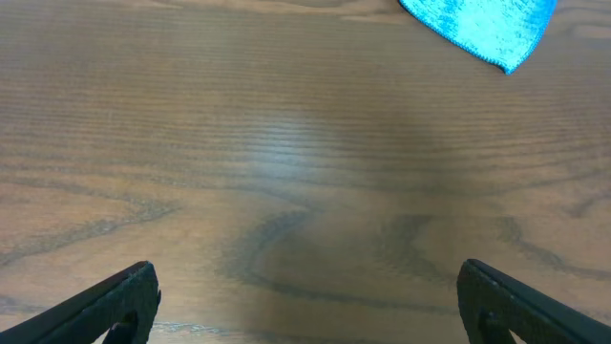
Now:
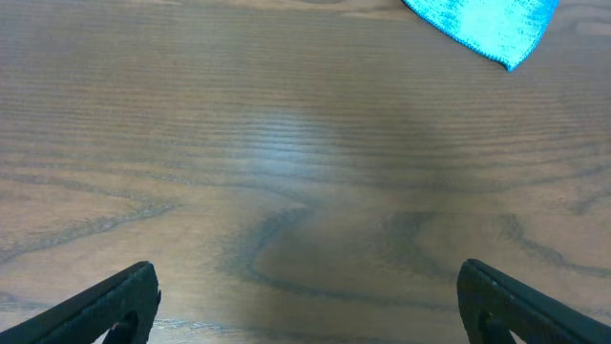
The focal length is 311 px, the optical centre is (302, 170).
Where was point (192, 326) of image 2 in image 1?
[191, 329]
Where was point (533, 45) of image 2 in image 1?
[530, 48]
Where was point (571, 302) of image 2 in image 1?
[569, 305]
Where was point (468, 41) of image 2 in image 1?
[466, 44]
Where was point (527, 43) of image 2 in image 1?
[525, 46]
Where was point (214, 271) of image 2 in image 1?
[213, 274]
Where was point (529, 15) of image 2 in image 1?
[526, 19]
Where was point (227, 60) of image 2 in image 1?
[227, 64]
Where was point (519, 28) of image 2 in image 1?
[517, 31]
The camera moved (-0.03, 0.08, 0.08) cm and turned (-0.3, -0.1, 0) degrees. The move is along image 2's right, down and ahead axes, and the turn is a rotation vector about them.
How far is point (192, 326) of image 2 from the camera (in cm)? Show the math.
Same point in image 1: (191, 329)
Lens distortion: small
Without the rotation = (191, 329) rotated by (0.3, 0.1, 0) degrees = (192, 327)
Parallax in y = 327 - 326 = 1 px, too small to triangulate
Depth by eye ≈ 15.9 cm
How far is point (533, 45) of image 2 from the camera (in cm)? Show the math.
Same point in image 1: (530, 48)
Lens distortion: small
Without the rotation = (530, 48) rotated by (0.3, 0.1, 0) degrees = (531, 46)
Parallax in x = 531 - 533 = -2 px, too small to triangulate
Depth by eye ≈ 26.0 cm
